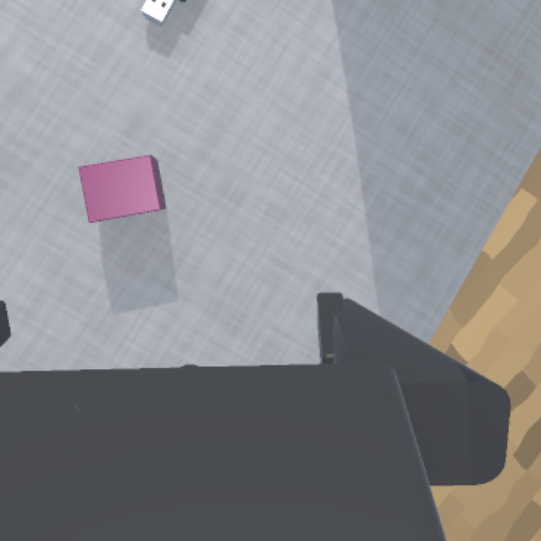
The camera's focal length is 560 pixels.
According to the wrist camera, the block at (122, 188) sits relative to the claw's center line at 2.1 centimeters up.
The gap between the jaw tips and point (148, 188) is about 5.1 centimeters.
In the end effector's own frame, reaching point (321, 49) takes a move of 4.3 centimeters right, 6.2 centimeters up and 9.1 centimeters forward.
Measured sideways from the fingers, the position of the block at (122, 188) is 2.1 centimeters left.
